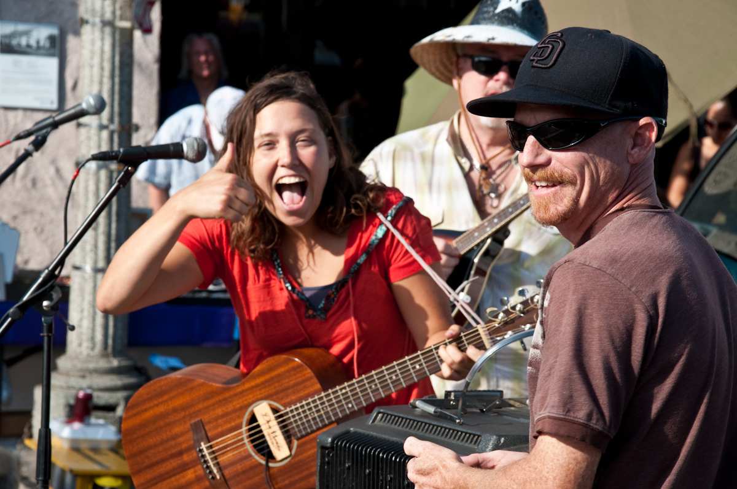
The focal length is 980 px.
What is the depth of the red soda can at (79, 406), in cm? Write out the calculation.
Opposite edges: (86, 390), (77, 422)
Real span ≈ 15.8 cm
Span in pixels = √((86 - 77)² + (422 - 390)²) = 33 px
Depth = focal length × real span / span in pixels = 980 × 15.8 / 33 = 469.2 cm
